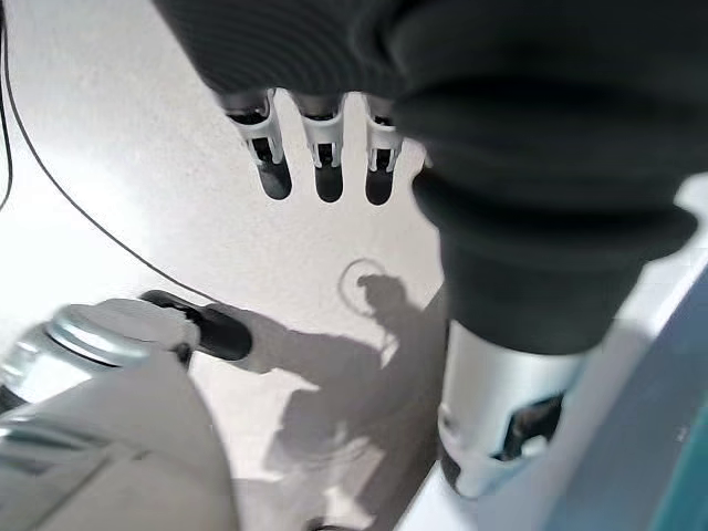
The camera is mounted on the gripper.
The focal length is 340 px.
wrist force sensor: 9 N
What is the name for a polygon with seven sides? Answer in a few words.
A heptagon

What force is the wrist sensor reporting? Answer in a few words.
9 N

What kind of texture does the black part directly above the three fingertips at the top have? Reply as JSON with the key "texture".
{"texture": "ribbed"}

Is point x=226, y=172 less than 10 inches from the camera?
Nope

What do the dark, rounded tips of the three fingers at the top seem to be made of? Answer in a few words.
Black rubber or plastic

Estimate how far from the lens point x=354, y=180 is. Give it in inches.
27.3

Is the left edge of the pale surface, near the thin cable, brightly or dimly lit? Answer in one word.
Brightly

